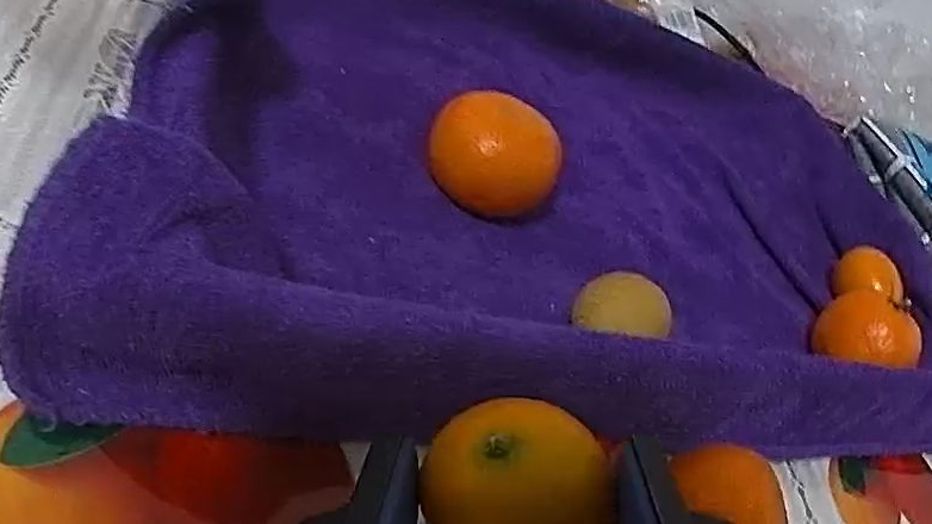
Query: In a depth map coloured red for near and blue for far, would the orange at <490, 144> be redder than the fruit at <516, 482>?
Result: no
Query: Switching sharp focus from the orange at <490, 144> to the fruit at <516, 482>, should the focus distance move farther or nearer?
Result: nearer
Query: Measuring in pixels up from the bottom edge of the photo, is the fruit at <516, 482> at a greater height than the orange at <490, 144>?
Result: no
